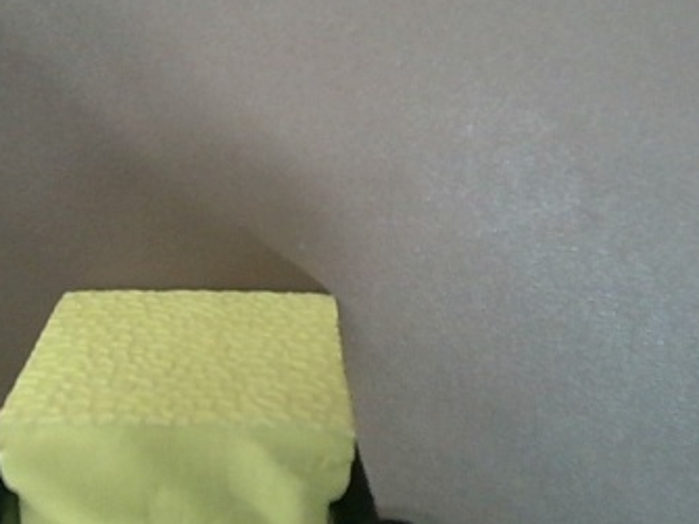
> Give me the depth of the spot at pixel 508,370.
19.1 cm.
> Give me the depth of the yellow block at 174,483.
12.4 cm.
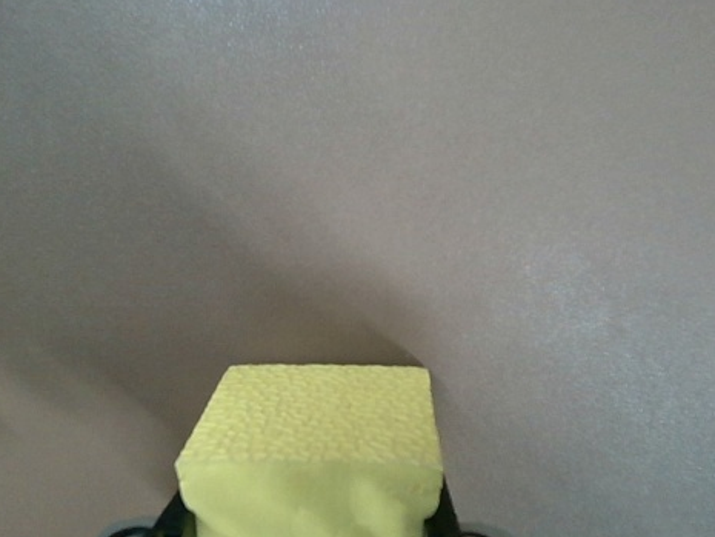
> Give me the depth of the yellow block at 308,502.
12.2 cm.
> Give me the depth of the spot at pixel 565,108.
16.6 cm.
